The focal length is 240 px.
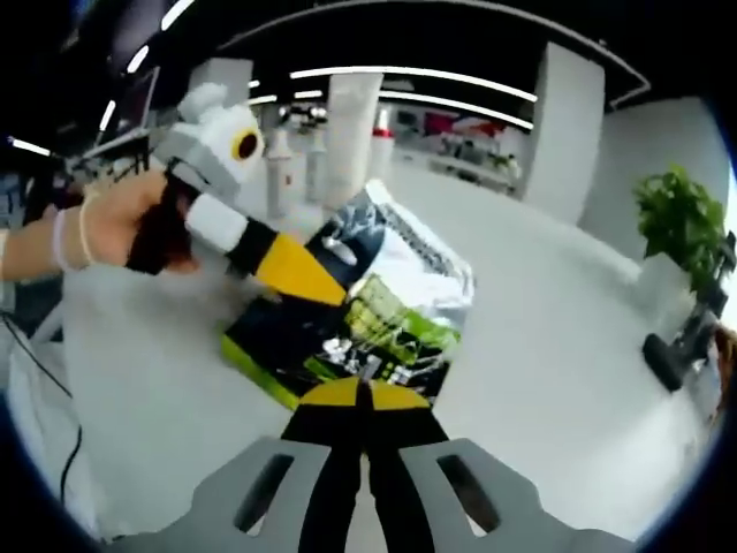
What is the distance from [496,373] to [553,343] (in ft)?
0.281

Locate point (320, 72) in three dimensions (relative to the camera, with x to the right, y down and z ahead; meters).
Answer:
(-0.986, -4.363, 3.839)

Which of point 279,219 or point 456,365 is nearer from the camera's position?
point 456,365

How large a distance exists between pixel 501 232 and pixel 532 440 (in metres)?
0.397

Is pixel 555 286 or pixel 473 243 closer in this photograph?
pixel 555 286

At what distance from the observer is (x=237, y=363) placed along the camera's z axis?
0.123 m

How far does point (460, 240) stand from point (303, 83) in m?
5.884

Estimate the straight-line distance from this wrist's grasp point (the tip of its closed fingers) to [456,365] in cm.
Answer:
5.2

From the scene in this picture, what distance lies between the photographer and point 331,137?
22.1cm

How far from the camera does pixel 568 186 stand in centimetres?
174.5

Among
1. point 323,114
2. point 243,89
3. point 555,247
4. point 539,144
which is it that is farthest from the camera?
point 323,114

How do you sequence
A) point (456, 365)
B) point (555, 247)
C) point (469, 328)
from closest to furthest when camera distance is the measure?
point (456, 365) → point (469, 328) → point (555, 247)

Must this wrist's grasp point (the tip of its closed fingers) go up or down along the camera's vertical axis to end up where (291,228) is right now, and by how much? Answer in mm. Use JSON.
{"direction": "up", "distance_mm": 114}

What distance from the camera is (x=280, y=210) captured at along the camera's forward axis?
31.2 cm

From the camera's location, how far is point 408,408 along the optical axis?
83 mm

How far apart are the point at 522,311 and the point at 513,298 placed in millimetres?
21

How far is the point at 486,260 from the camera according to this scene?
29.2cm

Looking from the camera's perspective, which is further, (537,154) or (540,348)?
(537,154)

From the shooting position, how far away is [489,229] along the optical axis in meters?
0.410

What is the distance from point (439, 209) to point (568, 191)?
2.435m

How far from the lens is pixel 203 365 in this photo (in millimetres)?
117

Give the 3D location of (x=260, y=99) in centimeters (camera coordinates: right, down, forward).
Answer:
(-242.8, -403.2, 416.0)

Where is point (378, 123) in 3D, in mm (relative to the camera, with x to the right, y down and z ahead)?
(15, -202, 282)

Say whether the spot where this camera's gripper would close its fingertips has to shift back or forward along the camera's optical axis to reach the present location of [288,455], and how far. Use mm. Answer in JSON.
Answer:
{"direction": "back", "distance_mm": 77}

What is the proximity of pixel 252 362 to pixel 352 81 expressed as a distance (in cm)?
25.2

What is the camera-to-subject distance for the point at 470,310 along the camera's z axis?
198 mm

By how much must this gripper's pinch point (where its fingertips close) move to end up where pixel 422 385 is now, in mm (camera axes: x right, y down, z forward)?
(21, 8, 2)
